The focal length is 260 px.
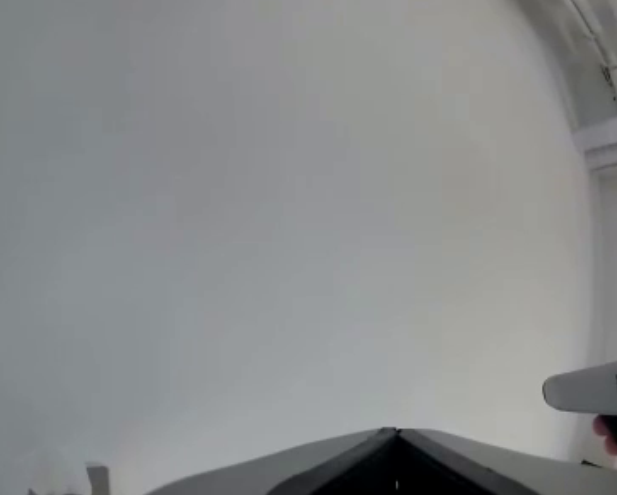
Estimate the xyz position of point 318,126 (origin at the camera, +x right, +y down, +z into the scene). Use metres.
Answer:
(0.010, -0.197, 0.424)

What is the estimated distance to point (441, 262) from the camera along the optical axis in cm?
45.7

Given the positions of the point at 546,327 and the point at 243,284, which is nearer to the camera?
the point at 243,284

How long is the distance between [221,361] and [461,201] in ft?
1.78

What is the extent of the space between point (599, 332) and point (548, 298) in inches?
33.86

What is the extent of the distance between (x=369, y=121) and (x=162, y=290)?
0.42 meters

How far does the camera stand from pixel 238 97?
15.50 inches

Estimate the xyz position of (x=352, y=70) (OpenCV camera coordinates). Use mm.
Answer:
(64, -341, 466)

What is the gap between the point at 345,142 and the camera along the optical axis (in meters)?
0.43

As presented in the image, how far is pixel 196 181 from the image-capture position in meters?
0.36

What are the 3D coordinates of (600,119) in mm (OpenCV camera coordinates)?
(1706, -982, 938)

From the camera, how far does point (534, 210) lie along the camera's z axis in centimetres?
61.5

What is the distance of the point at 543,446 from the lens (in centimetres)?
50.9

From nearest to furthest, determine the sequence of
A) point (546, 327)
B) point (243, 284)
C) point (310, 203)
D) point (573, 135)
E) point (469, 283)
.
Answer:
point (243, 284)
point (310, 203)
point (469, 283)
point (546, 327)
point (573, 135)

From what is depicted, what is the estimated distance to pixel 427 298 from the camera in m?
0.43

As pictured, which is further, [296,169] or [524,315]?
[524,315]

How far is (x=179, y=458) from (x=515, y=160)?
1.03 metres

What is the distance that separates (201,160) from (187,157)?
19 mm

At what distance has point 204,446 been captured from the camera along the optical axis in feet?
0.97

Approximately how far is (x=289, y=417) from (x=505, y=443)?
2.191 ft

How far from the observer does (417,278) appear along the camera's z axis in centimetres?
43.4

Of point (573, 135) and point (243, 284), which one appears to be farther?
point (573, 135)

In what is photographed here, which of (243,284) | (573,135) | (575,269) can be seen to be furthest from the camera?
(573,135)
